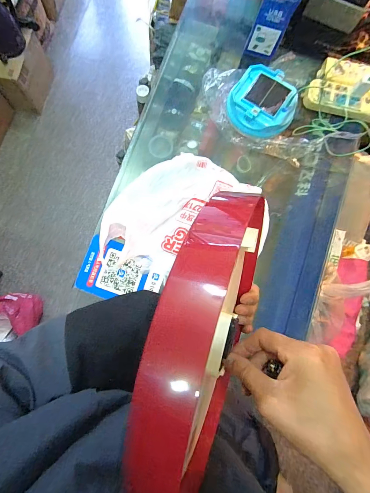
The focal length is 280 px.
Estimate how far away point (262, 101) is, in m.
0.70
